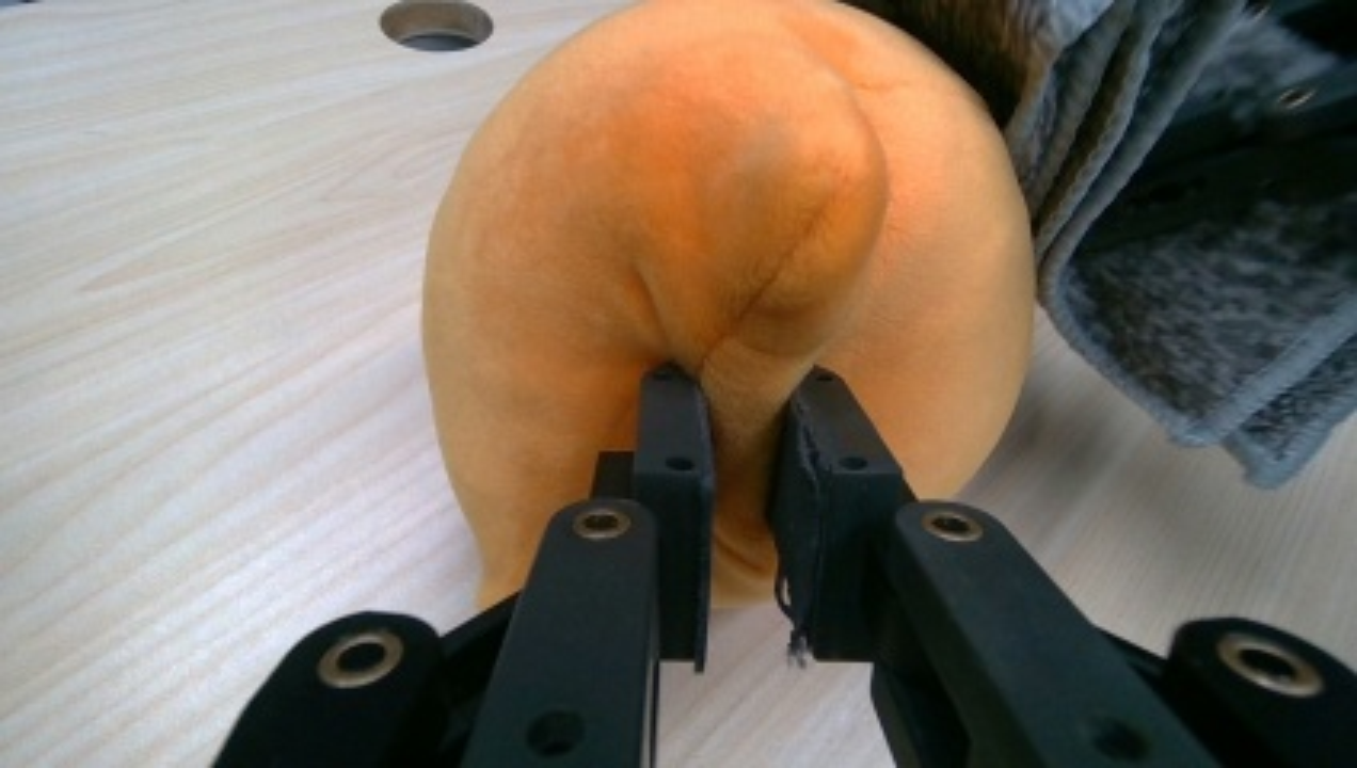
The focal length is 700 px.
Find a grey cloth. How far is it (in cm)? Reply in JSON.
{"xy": [1204, 312], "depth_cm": 14.0}
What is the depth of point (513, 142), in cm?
9.5
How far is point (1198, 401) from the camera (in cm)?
14.1
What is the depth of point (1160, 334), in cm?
14.6
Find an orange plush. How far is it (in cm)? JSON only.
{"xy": [731, 209], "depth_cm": 8.5}
